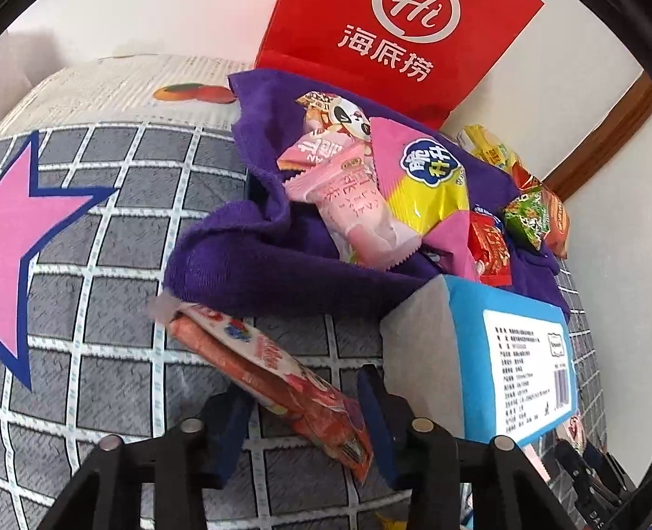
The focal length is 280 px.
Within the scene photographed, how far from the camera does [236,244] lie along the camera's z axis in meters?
0.10

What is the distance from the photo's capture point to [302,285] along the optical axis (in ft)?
0.39

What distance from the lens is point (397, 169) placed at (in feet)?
0.54

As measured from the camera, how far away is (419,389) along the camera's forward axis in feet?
0.37

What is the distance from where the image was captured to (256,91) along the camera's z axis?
18.5 centimetres

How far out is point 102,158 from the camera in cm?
13.6

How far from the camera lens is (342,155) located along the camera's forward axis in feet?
0.50

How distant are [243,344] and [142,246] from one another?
81mm

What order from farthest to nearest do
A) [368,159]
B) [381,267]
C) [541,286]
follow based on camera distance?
1. [541,286]
2. [368,159]
3. [381,267]

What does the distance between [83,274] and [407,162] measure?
0.630 feet

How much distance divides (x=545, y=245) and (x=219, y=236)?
1.133ft

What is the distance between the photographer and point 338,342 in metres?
0.14

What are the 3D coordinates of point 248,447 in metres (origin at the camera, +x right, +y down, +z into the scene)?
(-0.032, 0.077, 0.099)

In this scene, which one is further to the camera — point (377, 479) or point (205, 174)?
point (205, 174)

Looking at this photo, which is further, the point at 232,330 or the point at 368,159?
the point at 368,159

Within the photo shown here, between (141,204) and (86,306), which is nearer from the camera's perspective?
(86,306)

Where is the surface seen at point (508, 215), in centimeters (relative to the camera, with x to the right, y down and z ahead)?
(20.4, -6.1, 26.7)

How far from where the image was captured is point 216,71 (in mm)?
252

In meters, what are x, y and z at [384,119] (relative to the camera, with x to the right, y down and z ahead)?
(0.045, -0.110, 0.191)

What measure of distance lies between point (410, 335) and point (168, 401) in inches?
4.49

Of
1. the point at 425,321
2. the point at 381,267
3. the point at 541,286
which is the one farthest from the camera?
the point at 541,286

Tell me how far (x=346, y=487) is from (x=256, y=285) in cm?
10.3

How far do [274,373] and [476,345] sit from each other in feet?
0.27
